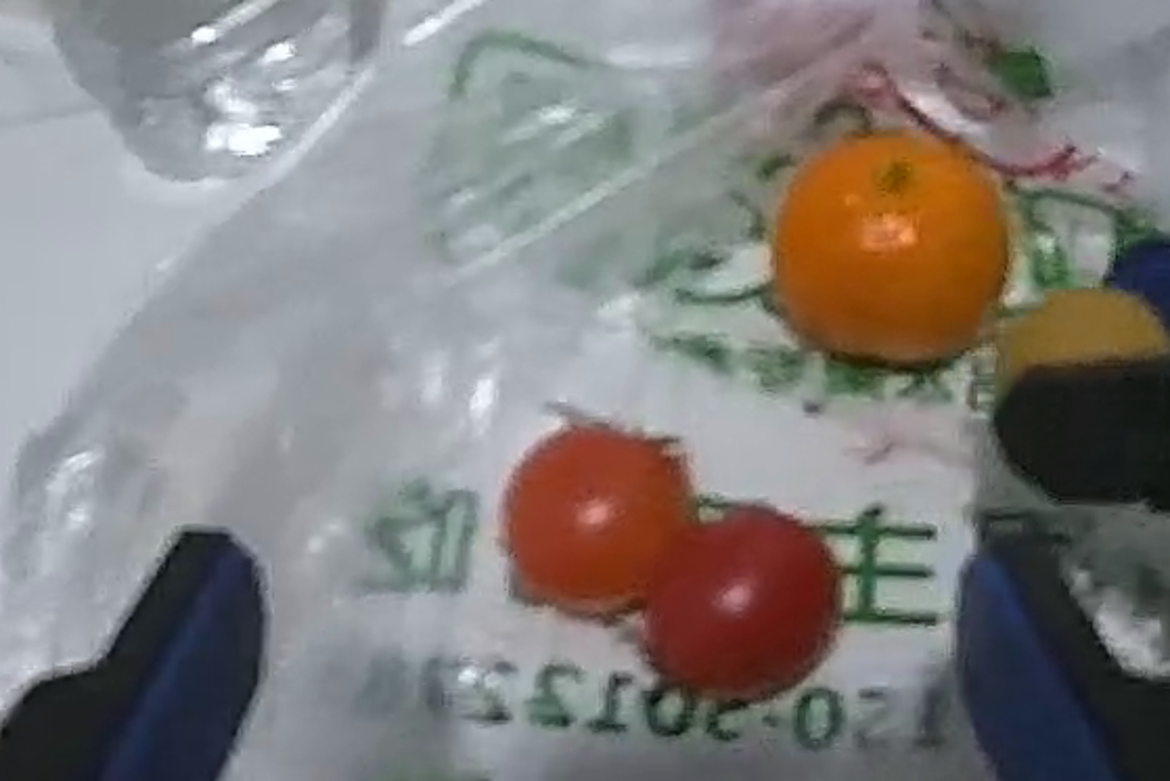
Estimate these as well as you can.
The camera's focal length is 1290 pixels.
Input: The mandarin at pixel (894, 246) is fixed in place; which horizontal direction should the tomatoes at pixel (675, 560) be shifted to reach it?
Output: Right.
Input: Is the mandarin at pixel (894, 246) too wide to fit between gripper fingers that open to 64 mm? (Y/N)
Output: N.
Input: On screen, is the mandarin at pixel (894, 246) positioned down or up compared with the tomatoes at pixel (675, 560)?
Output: Up.
